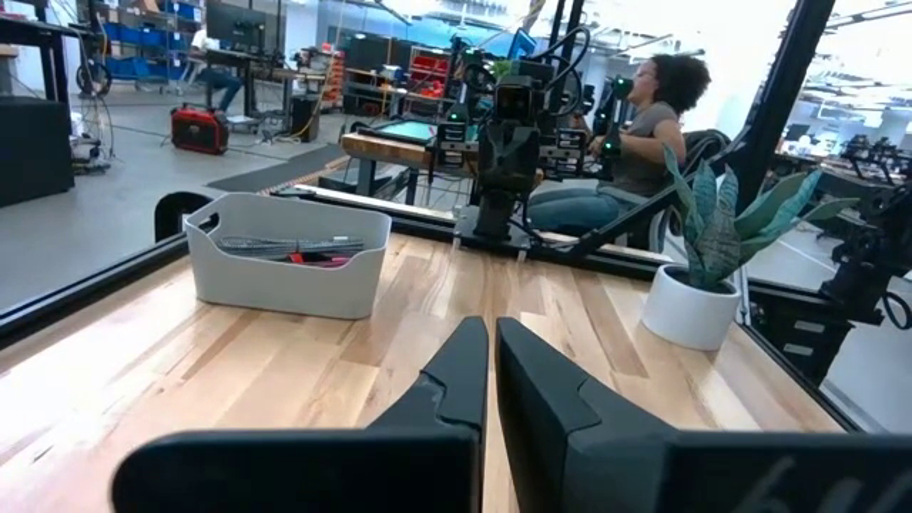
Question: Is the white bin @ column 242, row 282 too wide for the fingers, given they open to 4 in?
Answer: yes

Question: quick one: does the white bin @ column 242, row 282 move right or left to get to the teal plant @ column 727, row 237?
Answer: right

